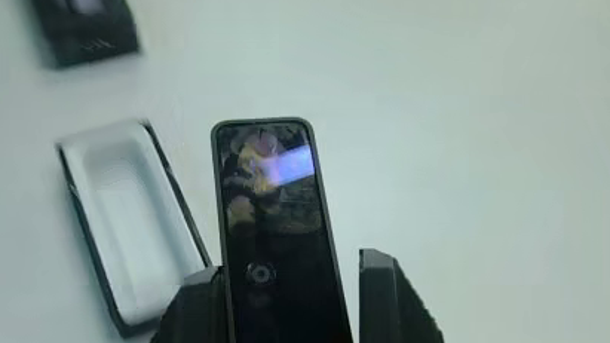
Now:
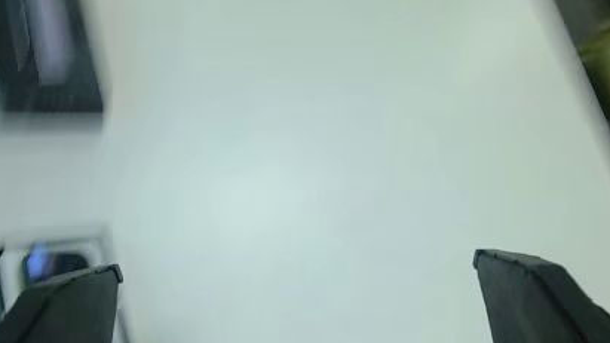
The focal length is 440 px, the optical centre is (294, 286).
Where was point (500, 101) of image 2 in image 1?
out of view
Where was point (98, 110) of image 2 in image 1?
[132, 38]
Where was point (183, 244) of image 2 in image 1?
hidden
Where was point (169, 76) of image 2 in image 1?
[190, 9]
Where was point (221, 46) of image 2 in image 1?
out of view
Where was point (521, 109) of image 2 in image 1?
out of view
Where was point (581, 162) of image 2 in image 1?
out of view
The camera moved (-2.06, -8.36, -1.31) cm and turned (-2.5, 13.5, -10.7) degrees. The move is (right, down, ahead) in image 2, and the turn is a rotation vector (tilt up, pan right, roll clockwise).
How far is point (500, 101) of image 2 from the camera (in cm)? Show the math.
Same point in image 1: out of view, so can't triangulate
Estimated depth ≈ 43.8 cm
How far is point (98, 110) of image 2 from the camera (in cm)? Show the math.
Same point in image 1: (132, 38)
Lens distortion: small
Without the rotation = (132, 38) rotated by (2.5, -13.5, 10.7) degrees = (55, -59)
Shift in y = -59 - 110 = -169 px
Pixels from centre = -59 - 286 = -345 px
Depth = (focal length × move down - pixels from centre × move ahead) / shift = (440 × (-8.36) - (-345) × (-1.31)) / (-169) = (-3678.4 - 451.95) / (-169) = -4130.35 / (-169) = 24.4 cm
